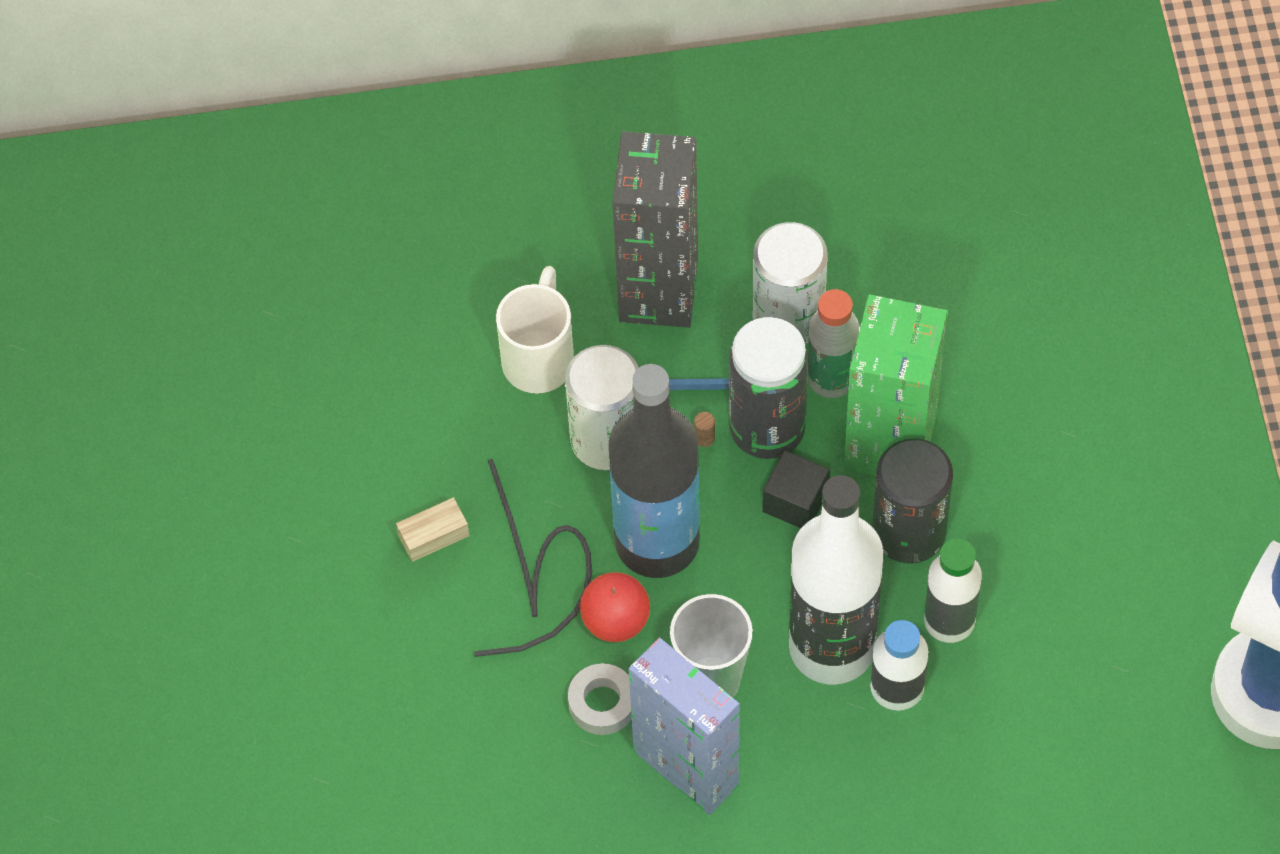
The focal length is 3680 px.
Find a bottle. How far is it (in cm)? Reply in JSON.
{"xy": [654, 481], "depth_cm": 309.3}
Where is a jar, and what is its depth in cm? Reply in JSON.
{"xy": [768, 388], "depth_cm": 319.3}
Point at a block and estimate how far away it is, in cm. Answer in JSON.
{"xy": [432, 529], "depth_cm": 326.0}
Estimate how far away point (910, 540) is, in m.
3.215
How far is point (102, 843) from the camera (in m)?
3.156
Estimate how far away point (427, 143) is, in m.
3.474
